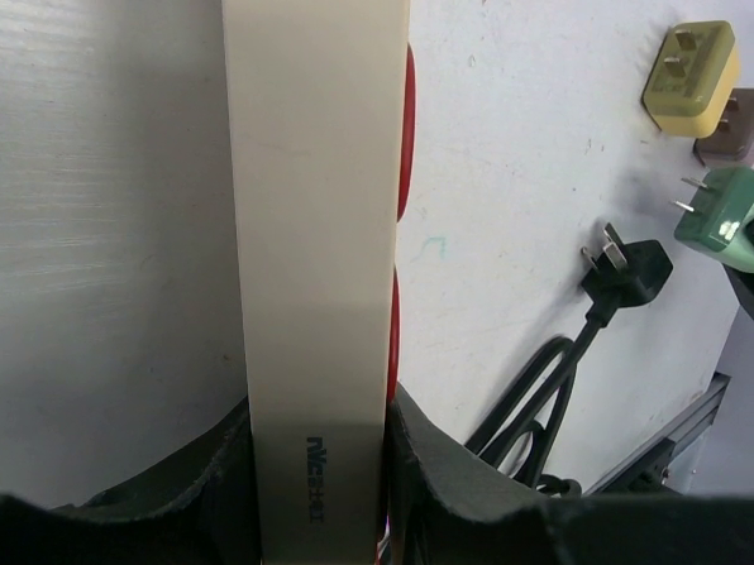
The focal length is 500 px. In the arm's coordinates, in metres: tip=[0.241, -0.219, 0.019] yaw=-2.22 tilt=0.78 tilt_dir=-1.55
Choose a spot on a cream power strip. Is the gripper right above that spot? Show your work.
Cream power strip: pixel (316, 66)
Going straight down, the gripper lands at: (306, 371)
Offset right in the picture ≈ -0.028 m (measured parallel to the ground, though from here the point appears right of the landing spot)
Offset up in the picture ≈ 0.085 m
Picture right, in the arm's axes = (cos(yaw), sin(yaw)) = (cos(-2.22), sin(-2.22)) = (-0.605, -0.797)
Picture up, in the arm's axes = (-sin(yaw), cos(yaw)) = (0.797, -0.605)
Move = offset right × picture right + offset up × picture up = -0.028 × (-0.605, -0.797) + 0.085 × (0.797, -0.605) = (0.085, -0.029) m
Target = tip + move = (0.241, -0.219) + (0.085, -0.029) = (0.326, -0.248) m
Length of the move = √(0.085² + (-0.029)²) = 0.090 m
Lined up (within 0.02 m)? 0.090 ≥ 0.02, so no
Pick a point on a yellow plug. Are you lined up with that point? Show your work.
Yellow plug: pixel (696, 70)
Going straight down, the gripper lands at: (306, 371)
Offset right in the picture ≈ 0.210 m
Offset up in the picture ≈ 0.098 m
Picture right, in the arm's axes = (cos(yaw), sin(yaw)) = (cos(-2.22), sin(-2.22)) = (-0.605, -0.797)
Picture up, in the arm's axes = (-sin(yaw), cos(yaw)) = (0.797, -0.605)
Move = offset right × picture right + offset up × picture up = 0.210 × (-0.605, -0.797) + 0.098 × (0.797, -0.605) = (-0.049, -0.227) m
Target = tip + move = (0.241, -0.219) + (-0.049, -0.227) = (0.192, -0.446) m
Length of the move = √((-0.049)² + (-0.227)²) = 0.232 m
Lined up (within 0.02 m)? 0.232 ≥ 0.02, so no
